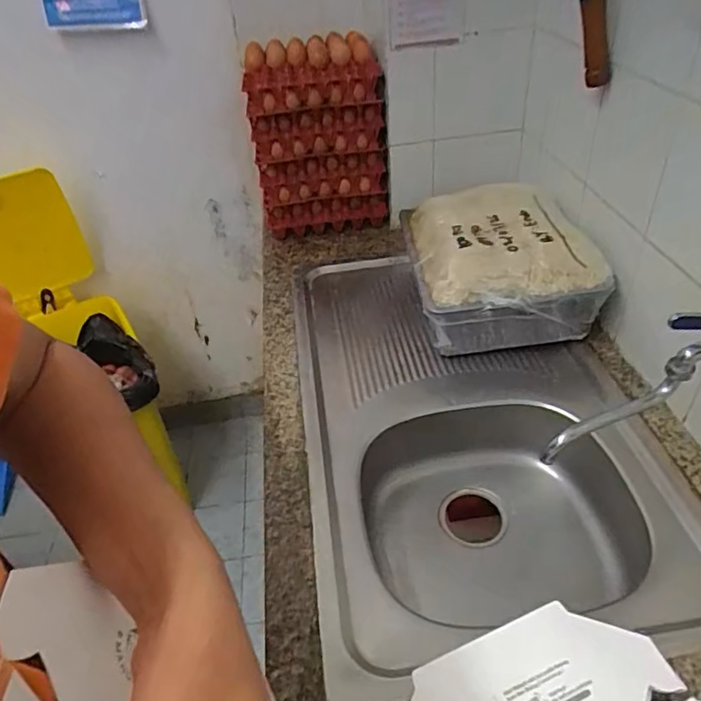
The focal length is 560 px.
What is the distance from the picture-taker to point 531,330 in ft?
2.99

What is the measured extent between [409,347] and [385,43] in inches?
24.23

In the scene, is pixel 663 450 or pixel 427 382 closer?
pixel 663 450

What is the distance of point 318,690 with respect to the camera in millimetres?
583

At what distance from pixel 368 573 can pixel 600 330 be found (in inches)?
22.44

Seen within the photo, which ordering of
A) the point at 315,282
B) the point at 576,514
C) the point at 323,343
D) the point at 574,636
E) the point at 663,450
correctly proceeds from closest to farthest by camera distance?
the point at 574,636, the point at 663,450, the point at 576,514, the point at 323,343, the point at 315,282

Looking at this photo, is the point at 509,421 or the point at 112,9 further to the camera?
the point at 112,9

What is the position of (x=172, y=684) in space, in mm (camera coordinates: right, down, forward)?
(-79, 148, 247)

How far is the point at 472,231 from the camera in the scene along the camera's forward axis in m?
0.94

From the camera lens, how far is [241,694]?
0.25 m

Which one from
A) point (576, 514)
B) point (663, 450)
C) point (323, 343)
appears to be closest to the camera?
point (663, 450)

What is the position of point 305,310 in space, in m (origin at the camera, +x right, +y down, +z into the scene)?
(-0.093, -0.081, 1.144)

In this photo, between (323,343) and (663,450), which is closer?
(663,450)

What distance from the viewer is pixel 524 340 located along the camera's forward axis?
0.94m

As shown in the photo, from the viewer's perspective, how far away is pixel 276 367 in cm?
98.4

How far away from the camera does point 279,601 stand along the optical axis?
0.66 m

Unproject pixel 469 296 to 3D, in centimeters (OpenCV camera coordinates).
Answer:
(18.9, -8.5, 88.2)

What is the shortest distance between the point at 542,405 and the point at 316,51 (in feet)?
3.07

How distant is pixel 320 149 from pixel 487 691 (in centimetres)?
105.6

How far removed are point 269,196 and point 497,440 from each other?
76.1 cm

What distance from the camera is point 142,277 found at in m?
1.75

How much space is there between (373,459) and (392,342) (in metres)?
0.24

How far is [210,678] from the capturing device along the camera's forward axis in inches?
9.85
